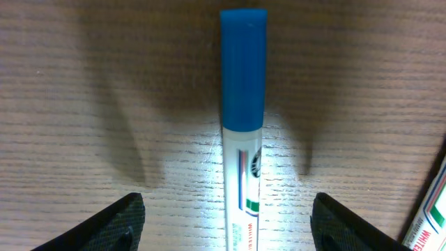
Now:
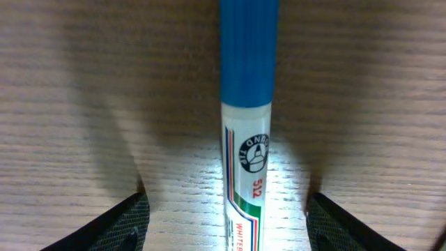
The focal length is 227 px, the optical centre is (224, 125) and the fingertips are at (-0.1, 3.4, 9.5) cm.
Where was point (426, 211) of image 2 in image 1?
[385, 213]
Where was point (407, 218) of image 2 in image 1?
[370, 219]
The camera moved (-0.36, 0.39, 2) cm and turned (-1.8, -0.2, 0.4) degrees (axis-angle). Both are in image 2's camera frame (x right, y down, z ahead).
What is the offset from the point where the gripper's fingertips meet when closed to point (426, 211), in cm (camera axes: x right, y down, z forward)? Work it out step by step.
Match in image 1: (385, 213)
Lens distortion: small
Corrected for the turn = (385, 213) rotated by (1.8, 0.2, -0.4) degrees = (385, 204)
Parallax in x = 385 - 426 = -41 px
Pixels from centre = 385 - 224 = 161 px
Depth = (focal length * move right - pixels from centre * move ahead) / parallax = (227 * (-0.36) - 161 * 2) / (-41) = (-81.72 - 322) / (-41) = -403.72 / (-41) = 9.8 cm
Right of the camera = (x - centre x) * depth / focal length = (426 - 224) * 9.8 / 227 = 8.7 cm
Down from the camera = (y - centre y) * depth / focal length = (211 - 125) * 9.8 / 227 = 3.7 cm
Offset = (right, down, depth) - fingertips = (8.7, 3.7, 9.8) - (-0.1, 3.4, 9.5) = (8.8, 0.3, 0.3) cm
If I closed now, would that point be between the fingertips? no
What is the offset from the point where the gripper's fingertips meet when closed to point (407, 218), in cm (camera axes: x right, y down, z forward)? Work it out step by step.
Match in image 1: (370, 219)
Lens distortion: small
Corrected for the turn = (370, 219) rotated by (1.8, 0.2, -0.4) degrees = (370, 210)
Parallax in x = 370 - 407 = -37 px
Pixels from centre = 370 - 224 = 146 px
Depth = (focal length * move right - pixels from centre * move ahead) / parallax = (227 * (-0.36) - 146 * 2) / (-37) = (-81.72 - 292) / (-37) = -373.72 / (-37) = 10.1 cm
Right of the camera = (x - centre x) * depth / focal length = (407 - 224) * 10.1 / 227 = 8.1 cm
Down from the camera = (y - centre y) * depth / focal length = (218 - 125) * 10.1 / 227 = 4.1 cm
Offset = (right, down, depth) - fingertips = (8.1, 4.1, 10.1) - (-0.1, 3.4, 9.5) = (8.2, 0.7, 0.6) cm
If I closed now, would that point be between the fingertips? no
